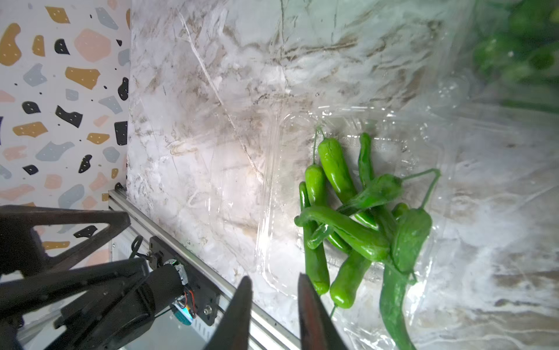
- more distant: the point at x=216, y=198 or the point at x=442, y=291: the point at x=216, y=198
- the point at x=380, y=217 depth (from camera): 161 millimeters
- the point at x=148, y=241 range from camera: 432 millimeters
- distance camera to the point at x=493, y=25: 143 millimeters
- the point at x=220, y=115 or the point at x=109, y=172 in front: the point at x=220, y=115
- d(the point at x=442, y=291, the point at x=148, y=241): 503 millimeters
